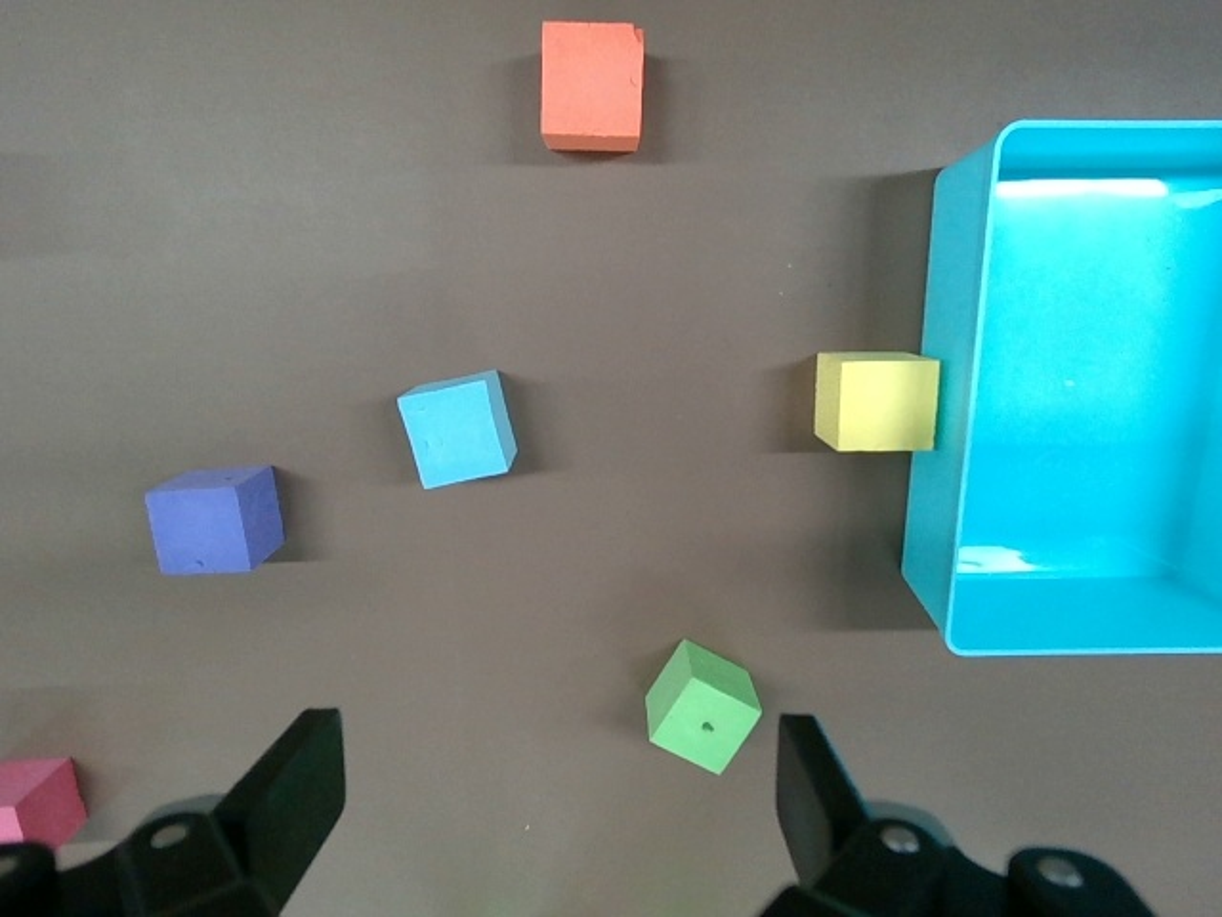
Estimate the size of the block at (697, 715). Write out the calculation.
True span ~ 8.0 cm
Edges: (676, 755), (727, 661)
Span in pixels = sqrt((727 - 676)**2 + (755 - 661)**2) = 107 px
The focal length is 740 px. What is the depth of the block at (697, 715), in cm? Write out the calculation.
Depth = focal length * true span / span in pixels = 740 * 8.0 / 107 = 55.3 cm
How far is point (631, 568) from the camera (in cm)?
56.8
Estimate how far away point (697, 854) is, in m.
0.630
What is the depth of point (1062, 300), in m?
0.523
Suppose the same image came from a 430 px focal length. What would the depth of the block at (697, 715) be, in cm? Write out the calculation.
Depth = focal length * true span / span in pixels = 430 * 8.0 / 107 = 32.1 cm
